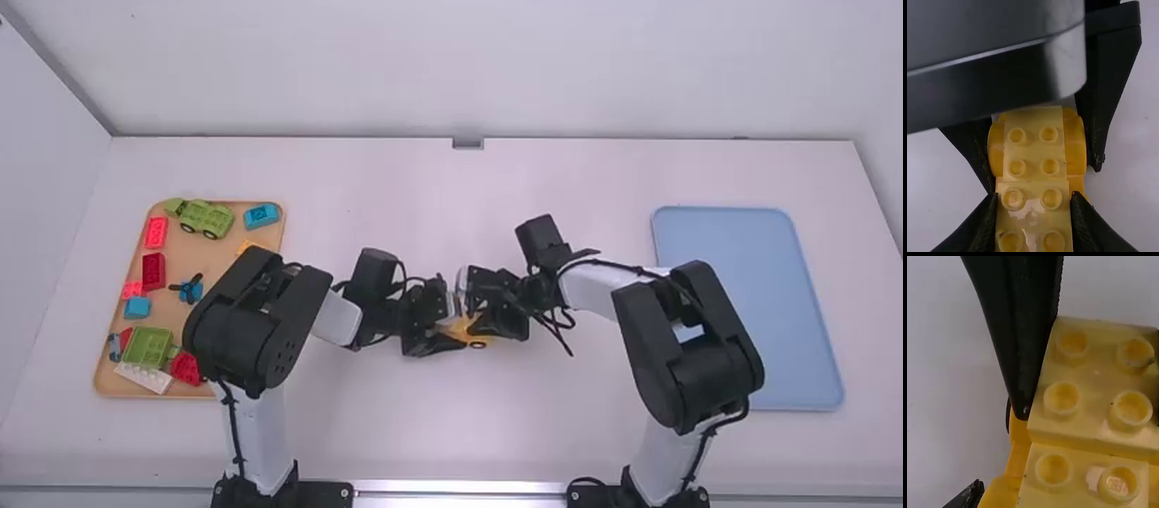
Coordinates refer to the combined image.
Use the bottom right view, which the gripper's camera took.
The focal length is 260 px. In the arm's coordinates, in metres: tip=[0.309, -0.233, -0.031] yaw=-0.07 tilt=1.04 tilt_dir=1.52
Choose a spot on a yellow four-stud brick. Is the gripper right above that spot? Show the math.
Yellow four-stud brick: at (1096, 388)
Where the gripper would land: (1062, 495)
Gap right in the picture ≈ 0.011 m
Gap up in the picture ≈ 0.018 m
Picture right, in the arm's axes = (cos(yaw), sin(yaw)) = (cos(-0.07), sin(-0.07)) = (0.998, -0.070)
Picture up, in the arm's axes = (-sin(yaw), cos(yaw)) = (0.070, 0.998)
Move = gap right · picture right + gap up · picture up = 0.011 · (0.998, -0.070) + 0.018 · (0.070, 0.998) = (0.012, 0.017) m
Target = tip + move = (0.309, -0.233) + (0.012, 0.017) = (0.321, -0.216) m
Distance to move = √(0.012² + 0.017²) = 0.021 m
Lined up (within 0.02 m)? 0.021 ≥ 0.02, so no
